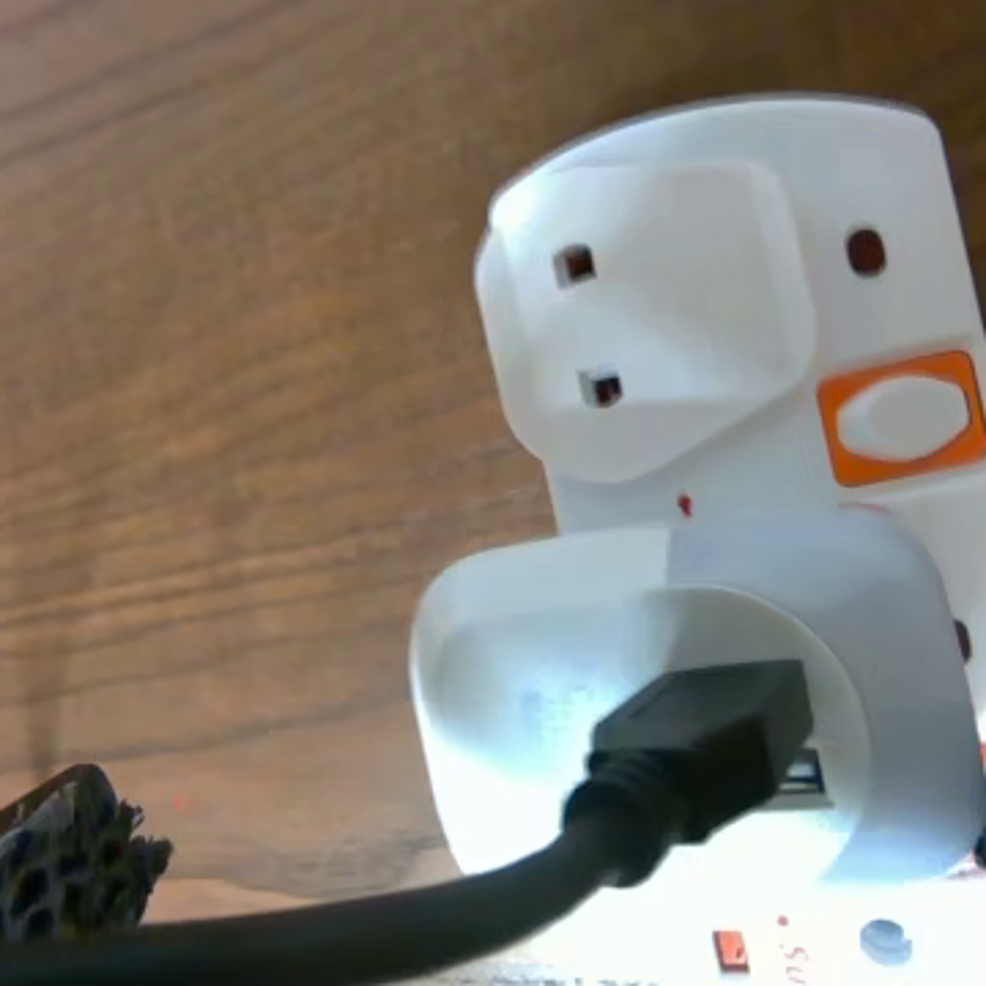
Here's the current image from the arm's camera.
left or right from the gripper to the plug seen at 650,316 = right
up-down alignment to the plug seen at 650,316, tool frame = 41mm up
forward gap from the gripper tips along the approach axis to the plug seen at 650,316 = 54mm
